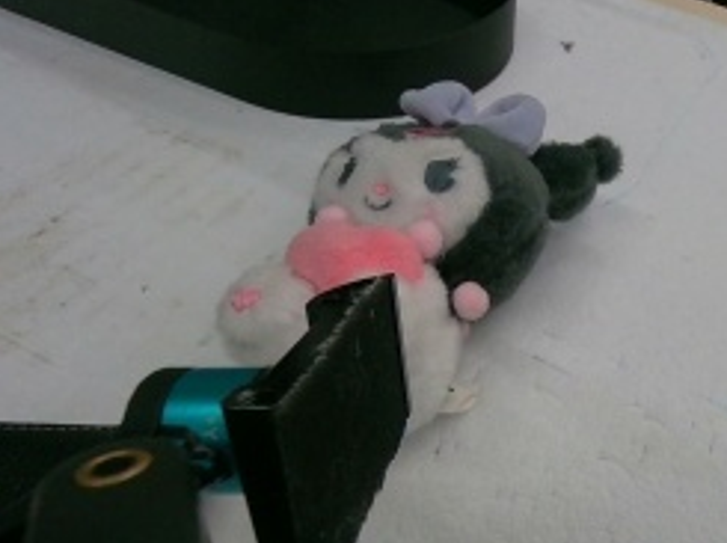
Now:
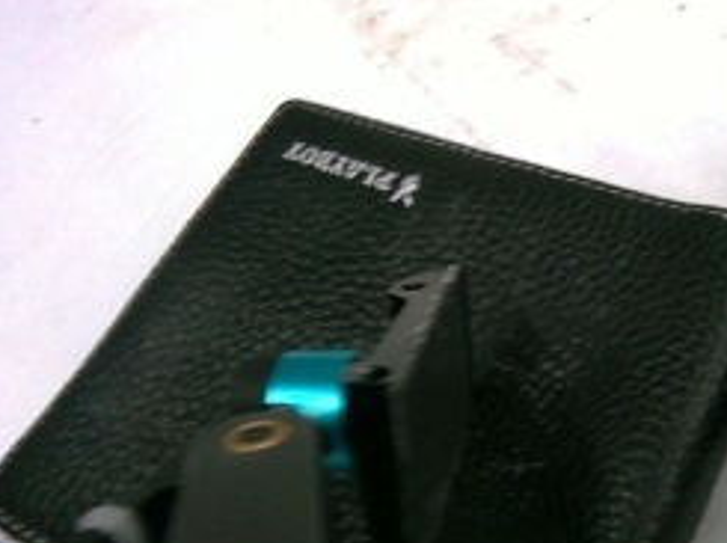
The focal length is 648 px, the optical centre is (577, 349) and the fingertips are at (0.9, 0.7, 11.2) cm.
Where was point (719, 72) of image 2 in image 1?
[172, 330]
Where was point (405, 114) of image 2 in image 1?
out of view
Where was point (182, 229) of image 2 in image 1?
out of view
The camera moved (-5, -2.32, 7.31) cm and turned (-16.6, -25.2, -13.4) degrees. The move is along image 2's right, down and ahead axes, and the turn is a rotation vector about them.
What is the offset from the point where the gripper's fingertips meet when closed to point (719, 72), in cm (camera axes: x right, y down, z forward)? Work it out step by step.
Same point in image 1: (172, 330)
Lens distortion: small
With the camera's turn undone = (172, 330) rotated by (16.6, 25.2, 13.4) degrees = (520, 96)
Shift in x = 520 − 719 = -199 px
Pixels from centre = 520 − 577 = -57 px
Depth = (focal length × move right − pixels from centre × move ahead) / shift = (648 × (-5) − (-57) × 7.31) / (-199) = (-3240 − (-416.67)) / (-199) = -2823.33 / (-199) = 14.2 cm
Right of the camera = (x − centre x) × depth / focal length = (719 − 577) × 14.2 / 648 = 3.1 cm
Down from the camera = (y − centre y) × depth / focal length = (72 − 349) × 14.2 / 648 = -6.1 cm
From the fingertips = (right, down, depth) − fingertips = (3.1, -6.1, 14.2) − (0.9, 0.7, 11.2) = (2.2, -6.8, 3.0) cm
Is that point where the fingertips would close? no
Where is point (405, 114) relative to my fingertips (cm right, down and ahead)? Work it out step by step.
Same point in image 1: out of view, so can't triangulate
Depth ≈ 14.7 cm
Right of the camera = (x − centre x) × depth / focal length = (405 − 577) × 14.7 / 648 = -3.9 cm
Down from the camera = (y − centre y) × depth / focal length = (114 − 349) × 14.7 / 648 = -5.3 cm
From the fingertips = (right, down, depth) − fingertips = (-3.9, -5.3, 14.7) − (0.9, 0.7, 11.2) = (-4.8, -6.0, 3.5) cm
Is that point where the fingertips would close? no
